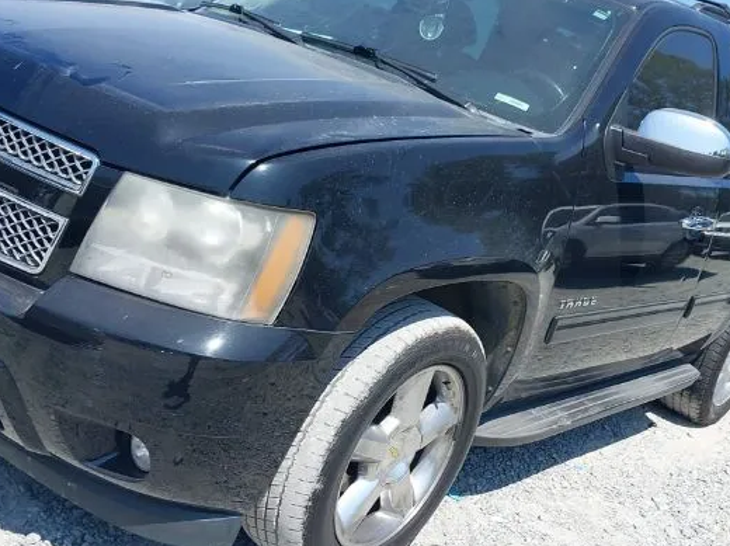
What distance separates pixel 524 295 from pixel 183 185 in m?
1.21

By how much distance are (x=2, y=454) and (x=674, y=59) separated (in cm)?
271

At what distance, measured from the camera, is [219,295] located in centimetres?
211

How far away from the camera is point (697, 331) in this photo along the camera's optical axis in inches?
169

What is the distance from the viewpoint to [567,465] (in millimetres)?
4083

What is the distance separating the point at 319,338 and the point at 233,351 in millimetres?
223

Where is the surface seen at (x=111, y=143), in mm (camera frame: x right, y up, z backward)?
(-575, 293, -2137)

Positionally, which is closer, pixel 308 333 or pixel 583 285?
pixel 308 333

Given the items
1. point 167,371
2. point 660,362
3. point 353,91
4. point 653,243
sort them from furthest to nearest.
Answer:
point 660,362 → point 653,243 → point 353,91 → point 167,371

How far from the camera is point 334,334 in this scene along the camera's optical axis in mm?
2231

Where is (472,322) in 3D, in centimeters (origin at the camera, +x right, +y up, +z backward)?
(33, -15, -294)

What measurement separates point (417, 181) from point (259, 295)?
1.74ft

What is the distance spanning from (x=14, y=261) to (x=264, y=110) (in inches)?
27.4

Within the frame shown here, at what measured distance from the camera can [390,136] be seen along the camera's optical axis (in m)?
2.39

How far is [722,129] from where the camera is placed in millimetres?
3109

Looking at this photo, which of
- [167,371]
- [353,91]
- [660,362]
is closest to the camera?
[167,371]

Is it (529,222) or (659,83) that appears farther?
(659,83)

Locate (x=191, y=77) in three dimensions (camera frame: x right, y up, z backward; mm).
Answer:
(-448, 504, -2435)

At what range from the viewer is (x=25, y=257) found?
7.26 feet

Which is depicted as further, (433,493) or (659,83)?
(659,83)

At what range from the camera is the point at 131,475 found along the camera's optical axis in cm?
224

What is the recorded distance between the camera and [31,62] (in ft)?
7.68

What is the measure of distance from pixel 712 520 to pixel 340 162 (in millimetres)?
2591
